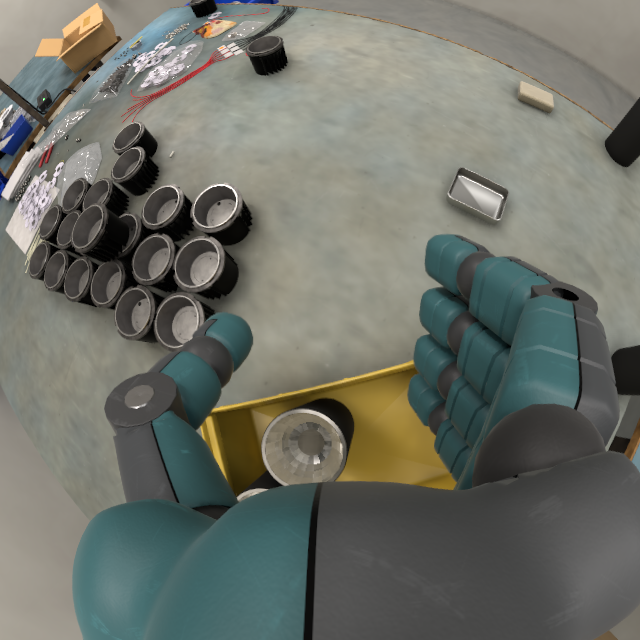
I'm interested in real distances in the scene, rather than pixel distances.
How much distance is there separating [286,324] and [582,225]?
1.527 ft

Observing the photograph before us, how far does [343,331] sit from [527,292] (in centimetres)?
30.6

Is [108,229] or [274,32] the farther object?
[274,32]

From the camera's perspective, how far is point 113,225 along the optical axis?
0.365 m

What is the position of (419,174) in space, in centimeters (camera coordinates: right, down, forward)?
(14.1, -20.6, 41.7)

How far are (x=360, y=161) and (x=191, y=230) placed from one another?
269 mm

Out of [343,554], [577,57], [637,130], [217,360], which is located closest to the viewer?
[343,554]

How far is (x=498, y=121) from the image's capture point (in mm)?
417

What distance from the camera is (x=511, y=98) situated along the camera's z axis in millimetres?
422

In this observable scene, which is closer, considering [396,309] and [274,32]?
[396,309]

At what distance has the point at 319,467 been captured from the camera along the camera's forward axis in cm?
25.6

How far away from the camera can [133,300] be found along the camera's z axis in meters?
0.403

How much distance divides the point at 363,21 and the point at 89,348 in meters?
0.858

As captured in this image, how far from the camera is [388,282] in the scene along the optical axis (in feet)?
1.299

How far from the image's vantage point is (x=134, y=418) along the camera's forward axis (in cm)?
9.9

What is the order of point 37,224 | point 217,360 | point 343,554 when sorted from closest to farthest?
point 343,554, point 217,360, point 37,224

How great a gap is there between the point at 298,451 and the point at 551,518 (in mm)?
263

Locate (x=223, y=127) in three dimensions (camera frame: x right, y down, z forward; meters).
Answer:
(-0.169, -0.336, 0.485)

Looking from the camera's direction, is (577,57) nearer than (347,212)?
No

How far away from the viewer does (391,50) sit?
1.558 feet

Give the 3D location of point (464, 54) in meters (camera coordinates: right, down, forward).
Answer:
(0.289, -0.530, 0.454)

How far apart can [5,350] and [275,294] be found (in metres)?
0.663

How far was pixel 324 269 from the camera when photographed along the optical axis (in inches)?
16.16
